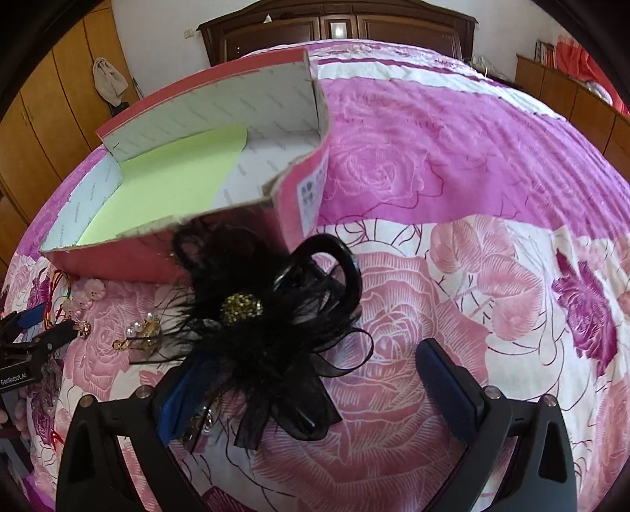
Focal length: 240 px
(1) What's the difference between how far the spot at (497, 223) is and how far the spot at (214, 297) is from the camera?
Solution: 23 mm.
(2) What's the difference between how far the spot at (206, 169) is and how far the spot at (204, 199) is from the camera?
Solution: 26 mm.
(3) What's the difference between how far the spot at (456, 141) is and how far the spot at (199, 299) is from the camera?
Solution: 71 mm.
